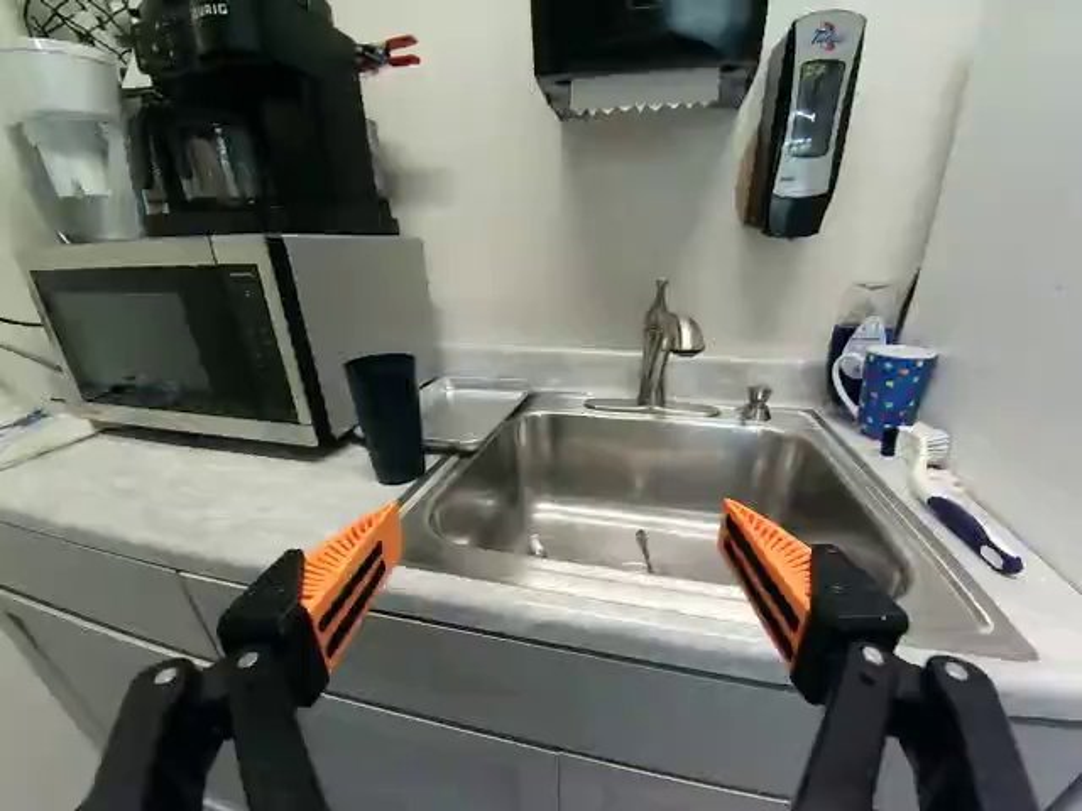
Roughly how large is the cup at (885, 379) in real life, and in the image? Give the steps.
Actual size ≈ 12.7 cm
Edges: (885, 345), (885, 426)
Size in pixels = 426 − 345 = 81 px
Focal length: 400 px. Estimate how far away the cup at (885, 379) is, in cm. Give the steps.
Distance = focal length × actual size ÷ size in pixels = 400 × 12.7 ÷ 81 = 62.7 cm
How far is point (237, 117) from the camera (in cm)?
57.7
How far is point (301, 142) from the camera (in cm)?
58.2
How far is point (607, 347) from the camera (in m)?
0.88
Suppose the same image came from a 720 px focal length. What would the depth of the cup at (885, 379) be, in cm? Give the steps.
Distance = focal length × actual size ÷ size in pixels = 720 × 12.7 ÷ 81 = 112.9 cm
